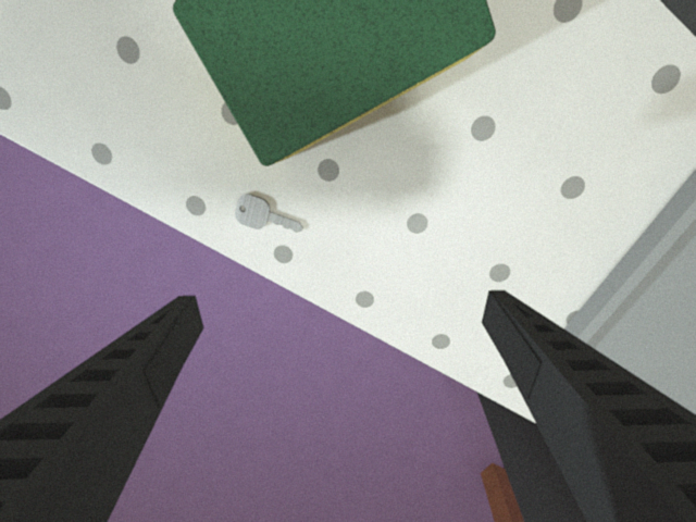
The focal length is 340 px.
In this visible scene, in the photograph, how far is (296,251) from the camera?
20.6cm

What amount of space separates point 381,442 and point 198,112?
1.348 m

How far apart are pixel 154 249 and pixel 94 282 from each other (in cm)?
26.7

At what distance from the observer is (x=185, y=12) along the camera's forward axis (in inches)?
5.10

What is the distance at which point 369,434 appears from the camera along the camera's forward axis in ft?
4.141

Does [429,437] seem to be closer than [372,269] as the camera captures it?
No

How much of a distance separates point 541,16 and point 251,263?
19.5cm

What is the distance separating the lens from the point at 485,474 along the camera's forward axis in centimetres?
125.9

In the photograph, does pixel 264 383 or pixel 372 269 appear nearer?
pixel 372 269

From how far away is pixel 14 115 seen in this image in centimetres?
18.9

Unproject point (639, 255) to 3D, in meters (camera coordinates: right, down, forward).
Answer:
(0.157, -0.003, 0.181)

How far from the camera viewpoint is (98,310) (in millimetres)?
1147

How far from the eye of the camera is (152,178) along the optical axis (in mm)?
196

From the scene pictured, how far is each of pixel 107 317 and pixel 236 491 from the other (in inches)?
36.24

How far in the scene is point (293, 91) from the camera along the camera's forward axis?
0.450ft

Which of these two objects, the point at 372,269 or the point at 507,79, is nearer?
the point at 507,79

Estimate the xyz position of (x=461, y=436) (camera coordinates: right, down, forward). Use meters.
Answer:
(0.414, 0.640, 1.228)
